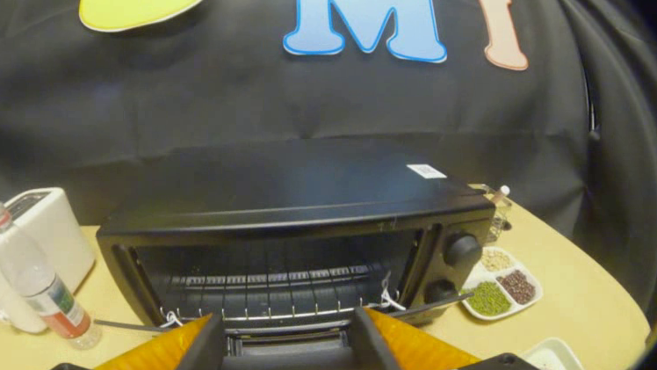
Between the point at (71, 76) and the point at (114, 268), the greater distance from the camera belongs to the point at (71, 76).
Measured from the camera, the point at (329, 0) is 41.0 cm away.
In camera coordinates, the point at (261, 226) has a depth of 17.4 cm.
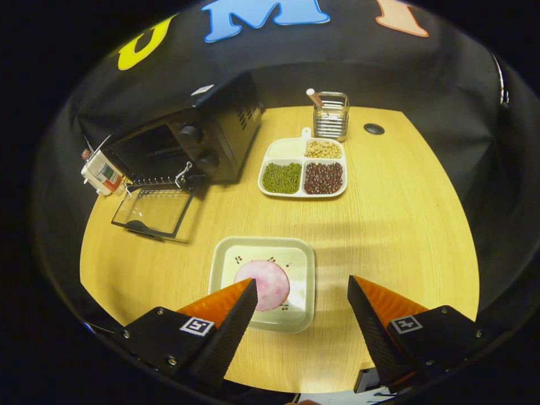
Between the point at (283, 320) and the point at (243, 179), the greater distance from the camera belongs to the point at (243, 179).
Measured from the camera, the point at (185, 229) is 33.0 cm away.
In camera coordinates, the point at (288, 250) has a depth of 26.7 cm.
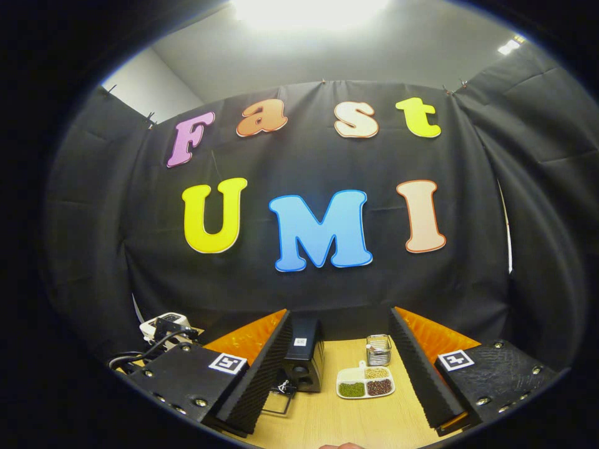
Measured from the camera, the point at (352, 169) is 73.5 cm away.
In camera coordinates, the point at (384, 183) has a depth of 71.5 cm.
